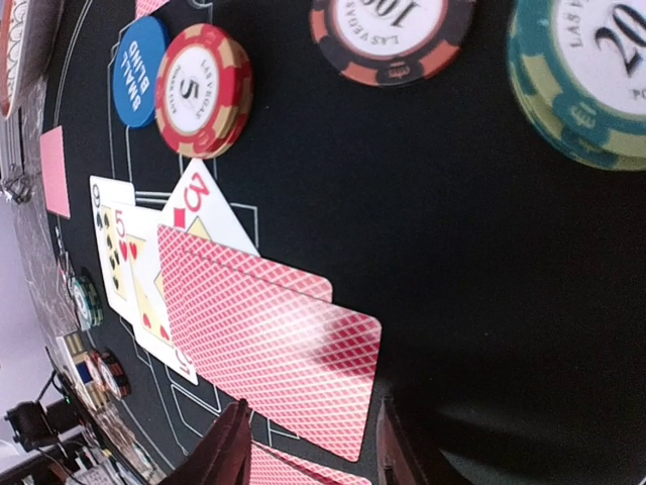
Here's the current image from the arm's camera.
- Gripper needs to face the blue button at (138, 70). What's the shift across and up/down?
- left by 73mm, then up by 101mm
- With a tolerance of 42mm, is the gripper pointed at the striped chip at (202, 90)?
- nope
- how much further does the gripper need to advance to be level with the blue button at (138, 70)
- 76mm
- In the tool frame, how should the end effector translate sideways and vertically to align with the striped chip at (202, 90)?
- left by 32mm, then up by 88mm
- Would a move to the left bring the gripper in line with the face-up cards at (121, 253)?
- yep
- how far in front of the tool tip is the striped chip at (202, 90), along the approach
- 34mm
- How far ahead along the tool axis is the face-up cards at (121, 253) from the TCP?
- 90mm
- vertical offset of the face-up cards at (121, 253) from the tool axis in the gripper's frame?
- up by 8mm
